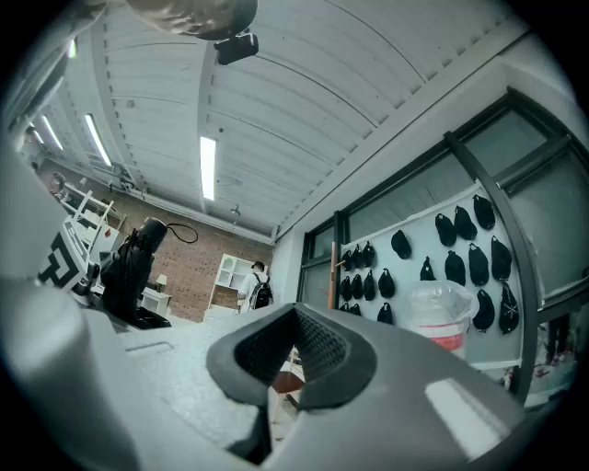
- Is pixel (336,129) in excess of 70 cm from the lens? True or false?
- True.
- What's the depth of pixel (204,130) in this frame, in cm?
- Around 134.6 cm.
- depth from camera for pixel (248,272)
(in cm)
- Around 297.9 cm.
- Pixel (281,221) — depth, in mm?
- Around 3249 mm.
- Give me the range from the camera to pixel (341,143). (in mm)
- Around 1432 mm.
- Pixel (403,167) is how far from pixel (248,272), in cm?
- Around 324.9 cm.
